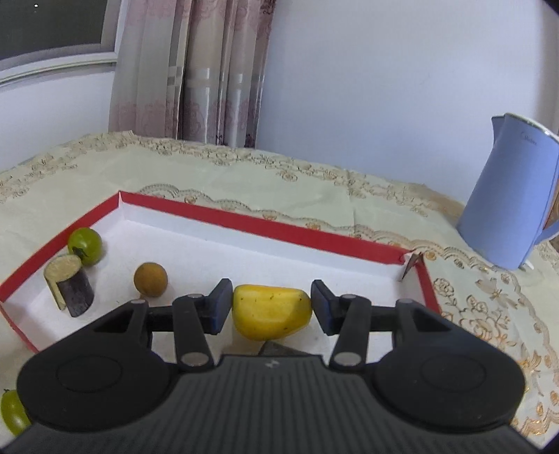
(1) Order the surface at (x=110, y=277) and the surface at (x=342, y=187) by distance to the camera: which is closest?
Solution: surface at (x=110, y=277)
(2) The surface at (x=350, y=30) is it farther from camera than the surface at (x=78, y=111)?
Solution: Yes
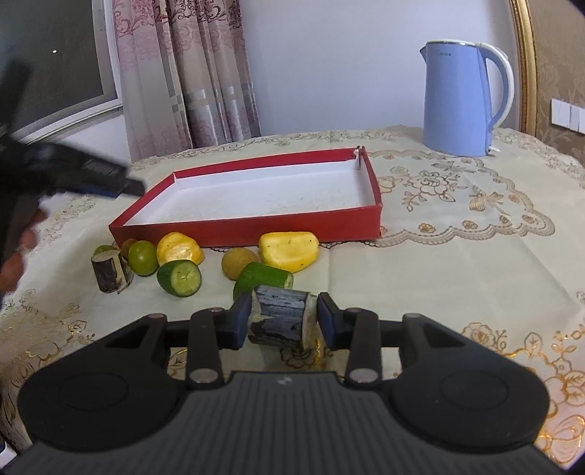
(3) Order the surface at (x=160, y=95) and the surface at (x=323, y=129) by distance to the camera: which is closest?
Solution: surface at (x=160, y=95)
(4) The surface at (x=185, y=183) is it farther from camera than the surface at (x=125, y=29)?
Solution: No
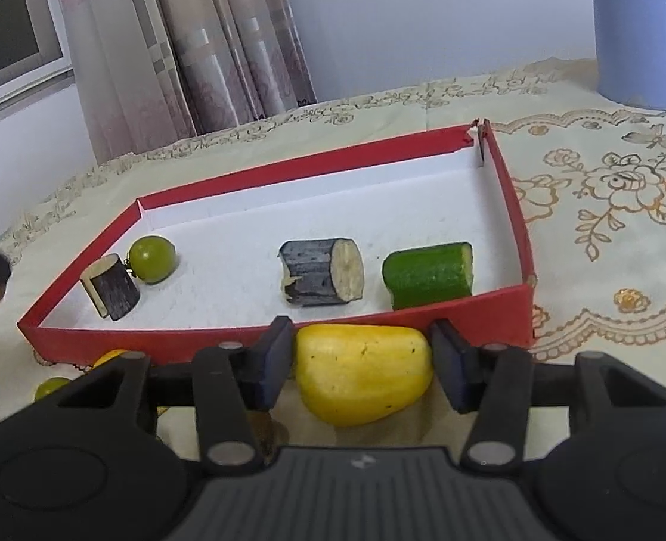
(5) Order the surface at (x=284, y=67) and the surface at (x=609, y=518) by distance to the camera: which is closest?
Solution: surface at (x=609, y=518)
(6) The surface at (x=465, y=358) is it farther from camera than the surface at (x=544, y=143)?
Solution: No
